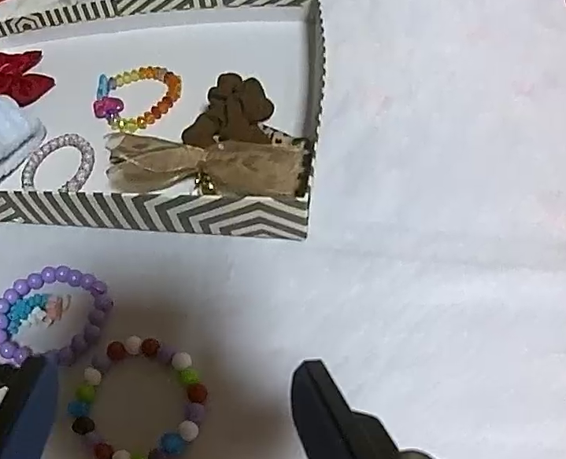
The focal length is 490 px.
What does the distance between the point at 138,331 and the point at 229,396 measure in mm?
60

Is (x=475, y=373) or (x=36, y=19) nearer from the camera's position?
(x=475, y=373)

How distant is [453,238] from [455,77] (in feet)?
0.488

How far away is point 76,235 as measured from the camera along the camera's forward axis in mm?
275

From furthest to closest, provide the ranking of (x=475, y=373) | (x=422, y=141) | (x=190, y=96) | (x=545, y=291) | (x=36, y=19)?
1. (x=36, y=19)
2. (x=190, y=96)
3. (x=422, y=141)
4. (x=545, y=291)
5. (x=475, y=373)

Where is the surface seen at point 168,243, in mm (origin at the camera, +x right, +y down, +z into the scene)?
(-64, 8, 268)

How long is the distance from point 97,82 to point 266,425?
0.299 metres

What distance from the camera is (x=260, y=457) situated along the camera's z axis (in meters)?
0.199

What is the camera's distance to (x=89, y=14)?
390mm

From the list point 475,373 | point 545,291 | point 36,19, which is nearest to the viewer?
point 475,373

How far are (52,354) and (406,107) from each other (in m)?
0.276

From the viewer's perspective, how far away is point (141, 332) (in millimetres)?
237

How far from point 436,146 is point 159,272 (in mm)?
192

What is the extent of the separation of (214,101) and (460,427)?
0.236 m

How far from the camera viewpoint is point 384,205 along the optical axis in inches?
10.90

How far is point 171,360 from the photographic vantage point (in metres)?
0.225

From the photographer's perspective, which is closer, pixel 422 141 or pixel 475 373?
pixel 475 373

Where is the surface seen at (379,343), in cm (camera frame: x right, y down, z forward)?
(4.9, 5.4, 22.9)

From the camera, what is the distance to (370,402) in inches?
8.35

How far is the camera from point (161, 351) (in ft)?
0.744

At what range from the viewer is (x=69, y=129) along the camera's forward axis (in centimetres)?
33.0

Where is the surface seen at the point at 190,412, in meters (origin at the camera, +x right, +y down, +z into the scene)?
(-0.040, 0.085, 0.209)
